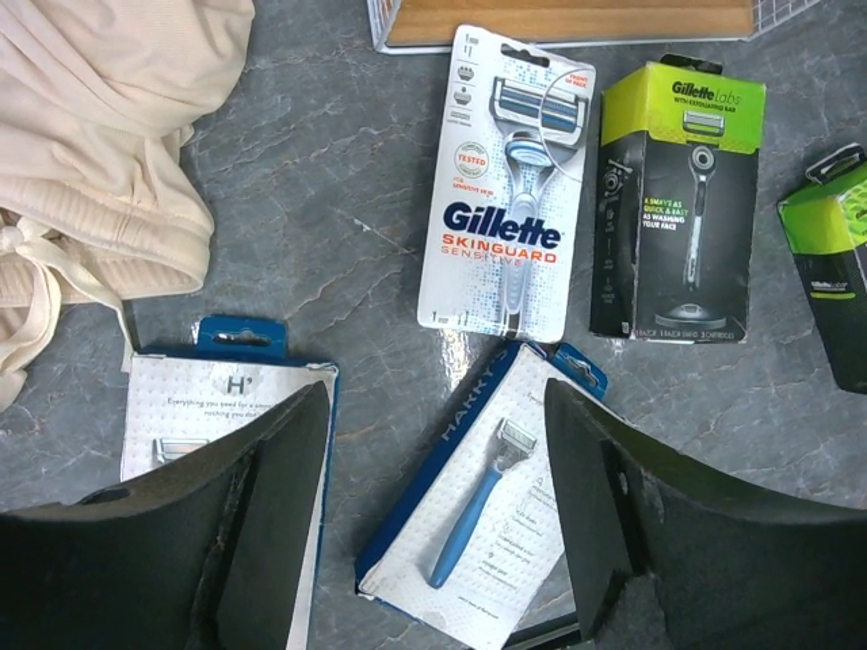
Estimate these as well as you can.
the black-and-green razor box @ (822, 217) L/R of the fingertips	right
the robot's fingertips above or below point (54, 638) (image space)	above
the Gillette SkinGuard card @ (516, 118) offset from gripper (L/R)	right 53 mm
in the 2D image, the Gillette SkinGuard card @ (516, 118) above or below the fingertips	above
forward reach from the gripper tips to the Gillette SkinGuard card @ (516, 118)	251 mm
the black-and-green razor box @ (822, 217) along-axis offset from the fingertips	241 mm
